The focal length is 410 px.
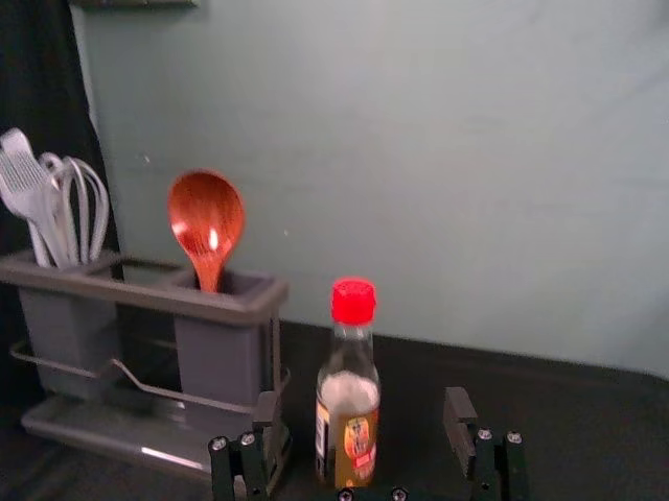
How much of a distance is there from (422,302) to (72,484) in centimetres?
66.9

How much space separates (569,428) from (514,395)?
58 millimetres

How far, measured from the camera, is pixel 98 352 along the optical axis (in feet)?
1.140

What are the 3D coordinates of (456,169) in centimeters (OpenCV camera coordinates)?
(22.6, -15.2, 75.8)

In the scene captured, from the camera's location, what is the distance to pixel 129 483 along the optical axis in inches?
12.59

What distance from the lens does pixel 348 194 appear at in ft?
2.695

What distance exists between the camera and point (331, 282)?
2.920ft

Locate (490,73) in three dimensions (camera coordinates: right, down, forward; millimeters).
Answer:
(267, -304, 695)

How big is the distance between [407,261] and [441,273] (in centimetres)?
7.3

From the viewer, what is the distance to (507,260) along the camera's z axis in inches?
31.03

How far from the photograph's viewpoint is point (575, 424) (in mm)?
394

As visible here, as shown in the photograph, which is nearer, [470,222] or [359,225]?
[470,222]

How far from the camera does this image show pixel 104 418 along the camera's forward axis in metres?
0.376

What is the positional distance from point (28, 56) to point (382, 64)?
2.210ft

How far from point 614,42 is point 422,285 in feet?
1.696

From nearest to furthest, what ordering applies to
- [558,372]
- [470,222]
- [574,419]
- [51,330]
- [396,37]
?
1. [51,330]
2. [574,419]
3. [558,372]
4. [396,37]
5. [470,222]

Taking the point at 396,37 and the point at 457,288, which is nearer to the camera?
the point at 396,37

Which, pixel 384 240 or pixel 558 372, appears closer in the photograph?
pixel 558 372

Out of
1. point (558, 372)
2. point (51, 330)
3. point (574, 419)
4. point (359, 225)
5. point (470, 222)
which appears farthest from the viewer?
point (359, 225)

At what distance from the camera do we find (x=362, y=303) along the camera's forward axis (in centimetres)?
26.4

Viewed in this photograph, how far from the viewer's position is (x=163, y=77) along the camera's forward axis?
2.735 feet

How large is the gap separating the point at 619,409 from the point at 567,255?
401 mm

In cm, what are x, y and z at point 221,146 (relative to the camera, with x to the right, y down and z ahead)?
(-23.3, -21.8, 85.1)
